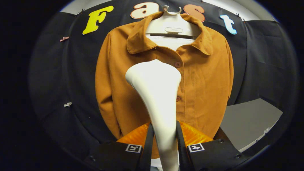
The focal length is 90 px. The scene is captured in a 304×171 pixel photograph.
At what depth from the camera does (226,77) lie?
215mm

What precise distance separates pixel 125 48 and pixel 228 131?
45.3cm

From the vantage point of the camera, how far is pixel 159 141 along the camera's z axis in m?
0.11

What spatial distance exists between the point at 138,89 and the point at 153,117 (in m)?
0.05

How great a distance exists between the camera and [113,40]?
209 millimetres

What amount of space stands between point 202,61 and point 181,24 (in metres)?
0.14

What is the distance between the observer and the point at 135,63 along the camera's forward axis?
0.22 metres

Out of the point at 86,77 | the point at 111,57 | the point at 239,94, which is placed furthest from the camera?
the point at 239,94

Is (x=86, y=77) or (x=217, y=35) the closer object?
(x=217, y=35)

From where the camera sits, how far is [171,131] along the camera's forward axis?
110mm

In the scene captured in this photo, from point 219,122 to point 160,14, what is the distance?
17.48 inches

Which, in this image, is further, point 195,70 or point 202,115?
point 202,115

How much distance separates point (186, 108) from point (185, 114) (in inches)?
0.89

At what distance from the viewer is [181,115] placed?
0.25 m

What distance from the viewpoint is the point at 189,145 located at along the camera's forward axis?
6.9 centimetres

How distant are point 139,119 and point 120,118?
0.06 meters

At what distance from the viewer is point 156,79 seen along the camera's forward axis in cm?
13.0

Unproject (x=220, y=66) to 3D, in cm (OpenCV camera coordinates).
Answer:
(19.6, -6.4, 21.3)

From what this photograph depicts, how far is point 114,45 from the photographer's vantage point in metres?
0.21

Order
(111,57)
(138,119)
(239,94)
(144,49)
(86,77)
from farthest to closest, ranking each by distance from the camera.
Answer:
(239,94) > (86,77) > (138,119) > (111,57) > (144,49)

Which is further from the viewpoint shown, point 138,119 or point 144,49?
point 138,119

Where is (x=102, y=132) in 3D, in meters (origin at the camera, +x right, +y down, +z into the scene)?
(-0.579, 0.599, 0.819)

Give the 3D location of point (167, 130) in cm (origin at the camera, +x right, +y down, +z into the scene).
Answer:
(1.9, 6.9, 11.1)
